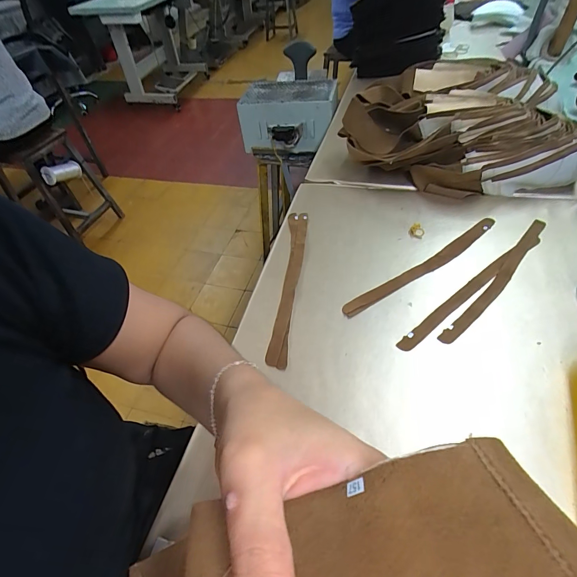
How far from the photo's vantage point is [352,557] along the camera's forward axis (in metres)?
0.110

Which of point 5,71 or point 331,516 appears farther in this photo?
point 5,71

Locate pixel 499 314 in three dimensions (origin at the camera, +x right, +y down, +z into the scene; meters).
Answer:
(0.286, 0.035, 0.467)

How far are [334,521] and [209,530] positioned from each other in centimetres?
5.3

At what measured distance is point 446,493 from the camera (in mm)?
110

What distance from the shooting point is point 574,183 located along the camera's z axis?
2.074 ft

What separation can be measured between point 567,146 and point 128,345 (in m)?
0.741

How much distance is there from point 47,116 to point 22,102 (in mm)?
102

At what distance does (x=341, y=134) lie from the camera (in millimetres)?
757

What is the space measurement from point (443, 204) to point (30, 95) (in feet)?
5.484

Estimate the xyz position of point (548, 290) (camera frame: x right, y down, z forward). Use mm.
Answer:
(365, 2, 485)

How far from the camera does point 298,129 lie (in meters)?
1.091

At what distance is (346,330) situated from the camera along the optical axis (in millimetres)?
470

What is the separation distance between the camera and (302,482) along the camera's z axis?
0.436ft

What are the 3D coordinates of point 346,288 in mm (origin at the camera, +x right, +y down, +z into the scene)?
(87, 0, 521)

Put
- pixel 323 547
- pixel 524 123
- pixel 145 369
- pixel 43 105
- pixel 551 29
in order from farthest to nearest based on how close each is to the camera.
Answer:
pixel 43 105
pixel 551 29
pixel 524 123
pixel 145 369
pixel 323 547

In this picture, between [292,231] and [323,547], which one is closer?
[323,547]

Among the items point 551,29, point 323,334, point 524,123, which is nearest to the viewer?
point 323,334

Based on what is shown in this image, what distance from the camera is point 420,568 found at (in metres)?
0.103

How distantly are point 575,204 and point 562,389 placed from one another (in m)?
0.386

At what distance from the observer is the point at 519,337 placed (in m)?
0.443

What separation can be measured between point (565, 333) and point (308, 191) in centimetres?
48.5

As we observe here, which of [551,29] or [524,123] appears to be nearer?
[524,123]
